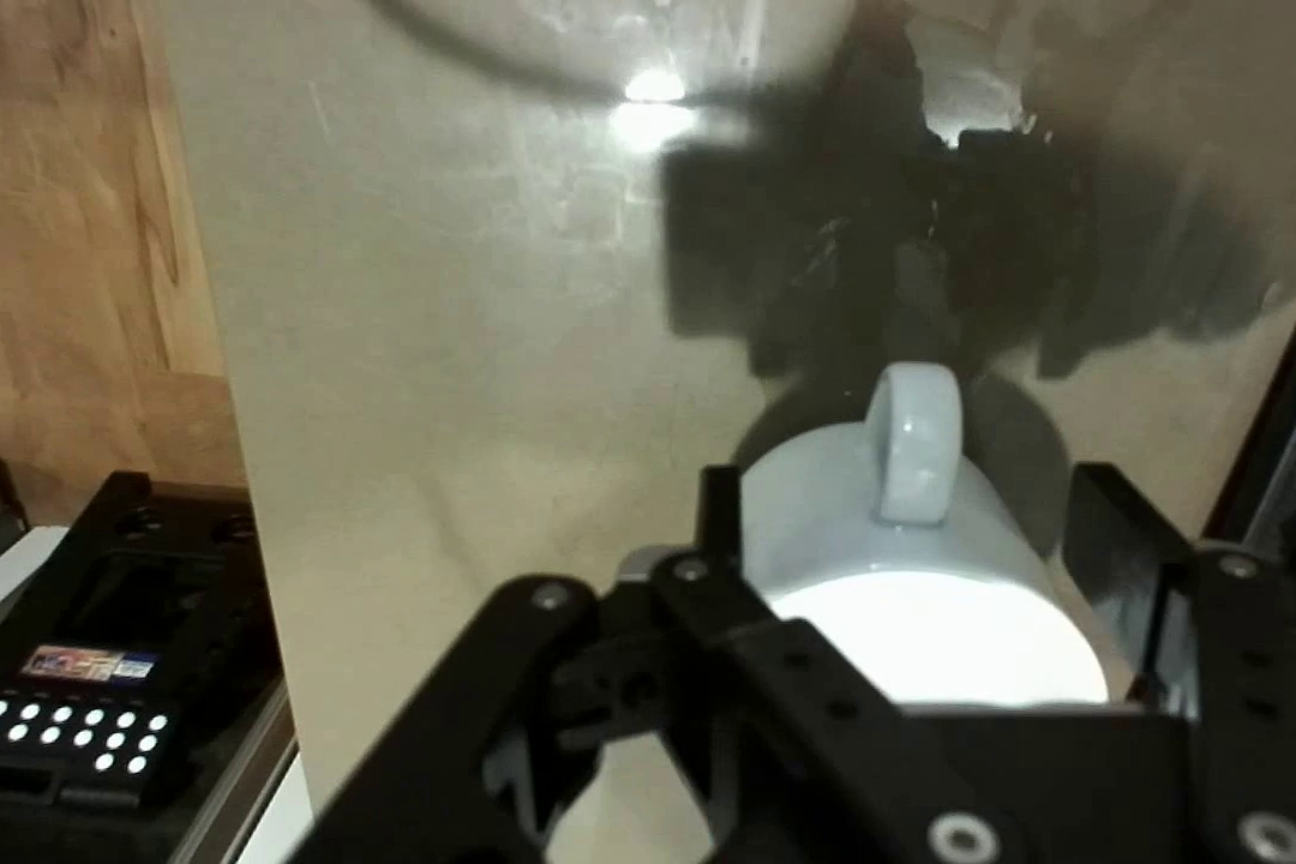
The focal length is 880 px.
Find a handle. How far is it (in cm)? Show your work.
Position in the image: (915, 406)
Endpoints: (913, 363), (913, 525)
Size in pixels = 525 - 363 = 162 px
Real size ~ 3.0 cm
Distance = focal length * real size / size in pixels = 880 * 3.0 / 162 = 16.3 cm
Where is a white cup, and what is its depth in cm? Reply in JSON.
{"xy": [887, 553], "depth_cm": 15.6}
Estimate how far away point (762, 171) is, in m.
0.194
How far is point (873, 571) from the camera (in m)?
0.153
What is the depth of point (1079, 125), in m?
0.188
